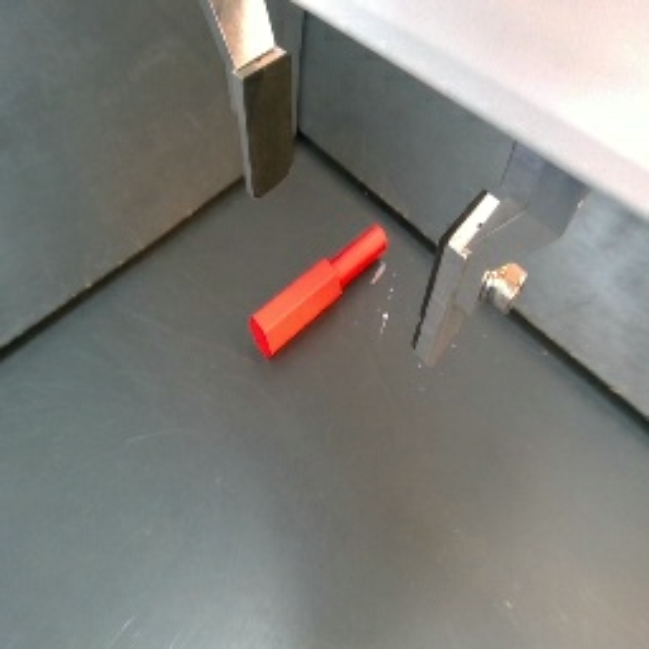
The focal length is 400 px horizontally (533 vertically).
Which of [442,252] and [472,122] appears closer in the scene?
[442,252]

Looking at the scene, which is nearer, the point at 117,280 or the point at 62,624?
the point at 62,624

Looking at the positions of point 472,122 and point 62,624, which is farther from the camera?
point 472,122

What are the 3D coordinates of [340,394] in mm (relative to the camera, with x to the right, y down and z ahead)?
(14, 29, 227)

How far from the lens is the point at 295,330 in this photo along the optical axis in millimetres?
233

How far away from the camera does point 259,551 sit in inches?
7.34

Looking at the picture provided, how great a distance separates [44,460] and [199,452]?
7.9 centimetres

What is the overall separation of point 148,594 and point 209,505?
38 millimetres

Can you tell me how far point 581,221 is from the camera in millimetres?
234

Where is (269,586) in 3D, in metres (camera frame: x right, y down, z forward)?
(-0.021, 0.089, 0.180)

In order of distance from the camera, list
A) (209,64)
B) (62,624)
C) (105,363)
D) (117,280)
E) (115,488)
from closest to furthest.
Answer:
(62,624) < (115,488) < (105,363) < (117,280) < (209,64)

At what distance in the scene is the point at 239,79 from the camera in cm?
13.8

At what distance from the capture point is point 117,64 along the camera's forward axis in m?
0.25

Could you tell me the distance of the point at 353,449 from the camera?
21.1 centimetres

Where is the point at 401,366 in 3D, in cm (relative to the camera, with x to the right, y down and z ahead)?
(5.1, 1.7, 23.7)

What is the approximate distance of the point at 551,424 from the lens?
0.22 metres

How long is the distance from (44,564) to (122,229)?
150 millimetres

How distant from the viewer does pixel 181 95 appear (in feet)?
0.90

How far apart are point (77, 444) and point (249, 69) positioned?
168 mm

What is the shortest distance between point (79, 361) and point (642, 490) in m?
0.32

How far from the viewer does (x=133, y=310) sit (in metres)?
0.25

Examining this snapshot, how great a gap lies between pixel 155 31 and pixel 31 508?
227 mm

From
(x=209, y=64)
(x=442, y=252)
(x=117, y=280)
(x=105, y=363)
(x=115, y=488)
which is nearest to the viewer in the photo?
(x=442, y=252)
